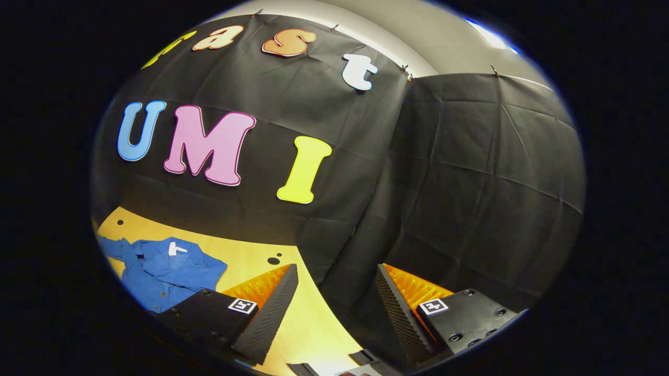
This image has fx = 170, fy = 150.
point (418, 244) depth value: 26.6 inches
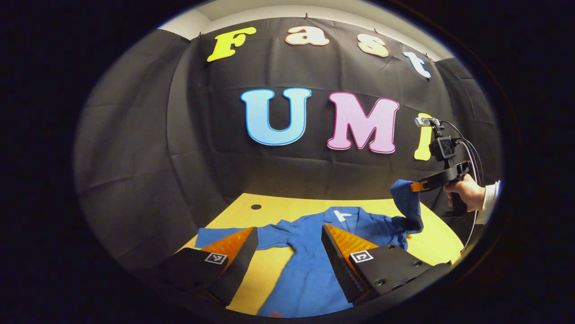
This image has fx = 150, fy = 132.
the yellow table seen at (269, 211) depth value: 25.4 inches
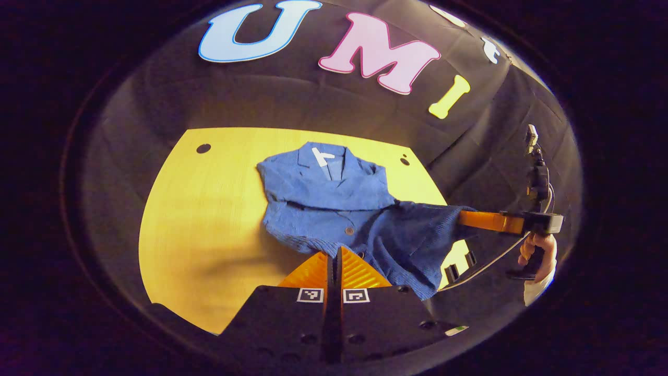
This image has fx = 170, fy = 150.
point (299, 280) depth value: 3.6 inches
